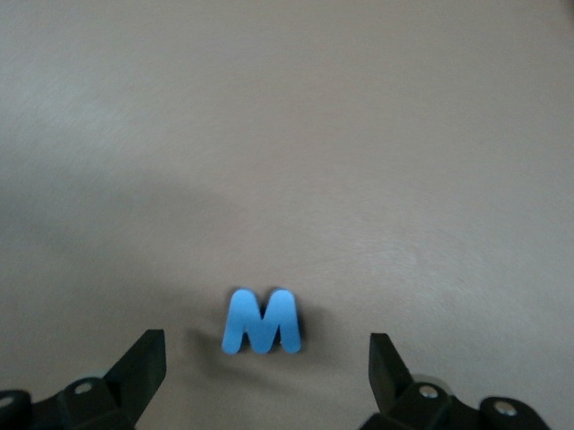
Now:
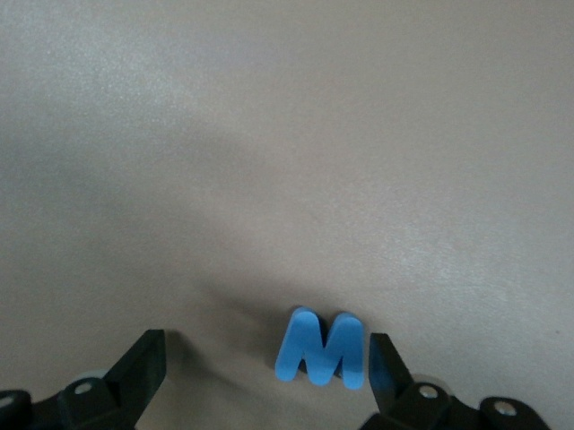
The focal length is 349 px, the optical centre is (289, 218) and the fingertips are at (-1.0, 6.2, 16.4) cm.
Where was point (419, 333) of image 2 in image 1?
[346, 298]
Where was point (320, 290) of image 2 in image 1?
[255, 272]
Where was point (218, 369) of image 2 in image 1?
[174, 352]
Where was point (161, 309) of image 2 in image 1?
[117, 307]
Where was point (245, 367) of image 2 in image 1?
[197, 347]
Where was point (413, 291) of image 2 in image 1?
[334, 262]
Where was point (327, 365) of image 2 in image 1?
[267, 334]
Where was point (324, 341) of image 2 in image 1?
[262, 314]
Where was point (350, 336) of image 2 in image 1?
[284, 307]
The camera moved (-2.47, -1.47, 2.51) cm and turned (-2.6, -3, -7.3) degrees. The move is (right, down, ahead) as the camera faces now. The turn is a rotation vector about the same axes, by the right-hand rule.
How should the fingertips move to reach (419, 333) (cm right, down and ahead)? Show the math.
In image 1: (346, 298)
Lens distortion: small
Without the rotation = (346, 298) rotated by (2.6, 3, 7.3) degrees = (355, 290)
Shift in x = 355 − 419 = -64 px
Pixels from centre = 355 − 289 = 66 px
Depth = (focal length × move right − pixels from centre × move ahead) ÷ shift = (349 × (-2.47) − 66 × 2.51) ÷ (-64) = (-862.03 − 165.66) ÷ (-64) = -1027.69 ÷ (-64) = 16.1 cm
Right of the camera = (x − centre x) × depth ÷ focal length = (419 − 289) × 16.1 ÷ 349 = 6.0 cm
Down from the camera = (y − centre y) × depth ÷ focal length = (333 − 218) × 16.1 ÷ 349 = 5.3 cm
Offset = (right, down, depth) − fingertips = (6.0, 5.3, 16.1) − (-1.0, 6.2, 16.4) = (7.0, -0.9, -0.3) cm
Between the fingers? no
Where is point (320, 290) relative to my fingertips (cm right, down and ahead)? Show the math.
In image 1: (255, 272)
Lens distortion: small
Without the rotation = (255, 272) rotated by (2.6, 3, 7.3) degrees = (268, 252)
Shift in x = 268 − 320 = -52 px
Pixels from centre = 268 − 289 = -21 px
Depth = (focal length × move right − pixels from centre × move ahead) ÷ shift = (349 × (-2.47) − (-21) × 2.51) ÷ (-52) = (-862.03 − (-52.71)) ÷ (-52) = -809.32 ÷ (-52) = 15.6 cm
Right of the camera = (x − centre x) × depth ÷ focal length = (320 − 289) × 15.6 ÷ 349 = 1.4 cm
Down from the camera = (y − centre y) × depth ÷ focal length = (290 − 218) × 15.6 ÷ 349 = 3.2 cm
Offset = (right, down, depth) − fingertips = (1.4, 3.2, 15.6) − (-1.0, 6.2, 16.4) = (2.4, -3.0, -0.8) cm
Between the fingers? no
